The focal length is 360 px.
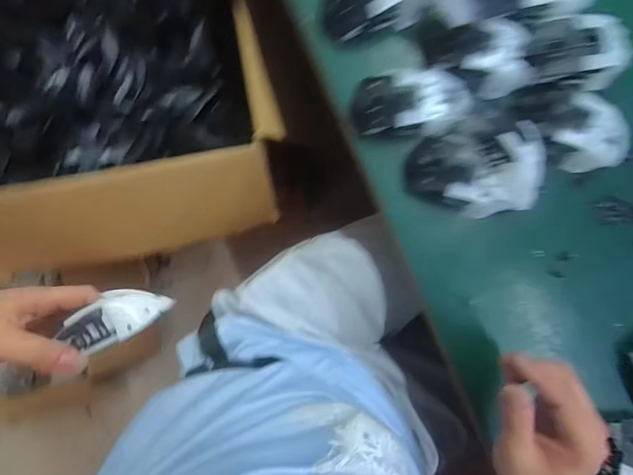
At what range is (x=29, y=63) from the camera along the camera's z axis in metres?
0.558

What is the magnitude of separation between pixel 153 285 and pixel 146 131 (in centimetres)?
56.6

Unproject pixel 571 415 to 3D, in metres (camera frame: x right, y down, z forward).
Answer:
(0.188, 0.131, 0.267)

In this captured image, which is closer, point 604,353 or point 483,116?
point 483,116

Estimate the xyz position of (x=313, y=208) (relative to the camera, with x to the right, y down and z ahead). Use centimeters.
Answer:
(-0.7, -7.7, 96.6)

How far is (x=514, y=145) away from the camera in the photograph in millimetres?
344

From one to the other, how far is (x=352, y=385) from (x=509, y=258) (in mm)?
241

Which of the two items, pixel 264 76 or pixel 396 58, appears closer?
pixel 396 58

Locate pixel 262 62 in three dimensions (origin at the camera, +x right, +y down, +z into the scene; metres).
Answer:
(-0.072, -0.234, 0.487)

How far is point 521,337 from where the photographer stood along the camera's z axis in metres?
0.439

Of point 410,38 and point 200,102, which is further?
point 200,102

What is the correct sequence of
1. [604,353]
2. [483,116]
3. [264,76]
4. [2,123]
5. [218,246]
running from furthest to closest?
[218,246], [2,123], [264,76], [604,353], [483,116]

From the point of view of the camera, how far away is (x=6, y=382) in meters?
0.915

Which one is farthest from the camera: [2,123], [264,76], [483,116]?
[2,123]

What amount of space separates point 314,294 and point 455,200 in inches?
7.74

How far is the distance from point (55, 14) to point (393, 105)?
589 millimetres

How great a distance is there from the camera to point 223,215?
22.94 inches

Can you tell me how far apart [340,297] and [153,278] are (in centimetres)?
77.7

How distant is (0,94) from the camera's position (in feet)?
1.809

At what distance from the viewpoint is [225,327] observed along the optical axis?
43.5 cm

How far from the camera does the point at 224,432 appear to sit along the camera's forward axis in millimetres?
294

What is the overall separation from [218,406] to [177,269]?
2.542 feet

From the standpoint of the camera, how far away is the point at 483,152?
0.352m
